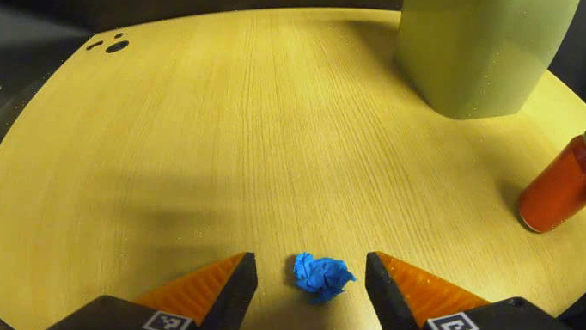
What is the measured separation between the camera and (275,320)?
0.526 ft

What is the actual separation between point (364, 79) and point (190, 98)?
8.96 inches

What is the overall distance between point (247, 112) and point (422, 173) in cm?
19.6

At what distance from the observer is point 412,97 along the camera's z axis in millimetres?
317

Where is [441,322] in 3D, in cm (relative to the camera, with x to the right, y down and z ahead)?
(4.7, 6.1, 6.7)

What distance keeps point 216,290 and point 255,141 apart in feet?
0.604

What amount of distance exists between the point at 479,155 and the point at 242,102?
279 mm

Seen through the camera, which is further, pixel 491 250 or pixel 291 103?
pixel 291 103

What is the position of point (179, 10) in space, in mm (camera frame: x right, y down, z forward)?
(-258, -372, 475)

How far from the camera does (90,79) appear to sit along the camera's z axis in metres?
0.350

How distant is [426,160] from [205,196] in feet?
0.692

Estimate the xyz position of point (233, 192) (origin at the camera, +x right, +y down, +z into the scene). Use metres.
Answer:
(-0.051, 0.027, 0.229)

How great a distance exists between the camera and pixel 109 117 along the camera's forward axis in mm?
288

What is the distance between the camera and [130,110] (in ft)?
0.974

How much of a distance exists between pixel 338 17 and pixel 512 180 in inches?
18.89

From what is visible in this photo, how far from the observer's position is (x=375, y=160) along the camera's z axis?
25.2 centimetres

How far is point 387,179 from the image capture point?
0.238 m

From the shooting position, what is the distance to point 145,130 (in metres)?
0.275

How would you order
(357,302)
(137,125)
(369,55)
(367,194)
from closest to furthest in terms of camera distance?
(357,302), (367,194), (137,125), (369,55)

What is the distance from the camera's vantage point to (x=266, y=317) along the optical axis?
16.2 centimetres

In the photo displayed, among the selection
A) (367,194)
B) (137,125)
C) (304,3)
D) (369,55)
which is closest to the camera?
(367,194)

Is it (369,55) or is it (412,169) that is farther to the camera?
(369,55)

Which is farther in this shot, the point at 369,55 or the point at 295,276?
the point at 369,55
